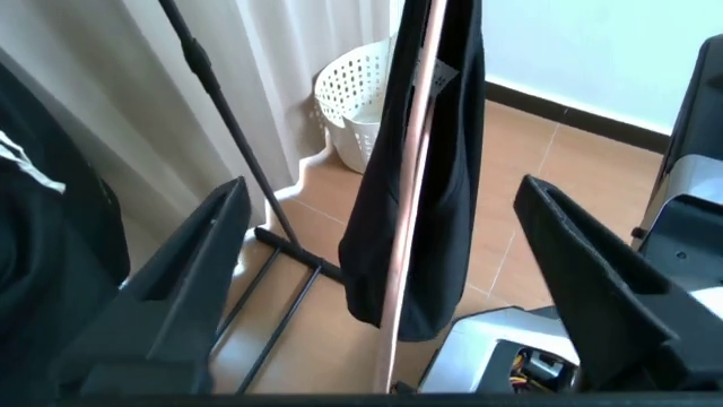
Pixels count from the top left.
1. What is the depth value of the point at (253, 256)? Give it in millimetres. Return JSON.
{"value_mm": 1291}
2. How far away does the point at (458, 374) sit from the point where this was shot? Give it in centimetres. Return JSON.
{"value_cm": 81.8}
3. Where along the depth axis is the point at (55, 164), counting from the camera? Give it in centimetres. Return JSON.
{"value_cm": 52.6}
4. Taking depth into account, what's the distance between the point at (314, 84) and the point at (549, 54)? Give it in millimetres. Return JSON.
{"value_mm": 844}
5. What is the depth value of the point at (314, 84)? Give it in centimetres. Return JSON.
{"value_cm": 126.8}
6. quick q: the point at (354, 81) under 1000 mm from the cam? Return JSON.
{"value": false}
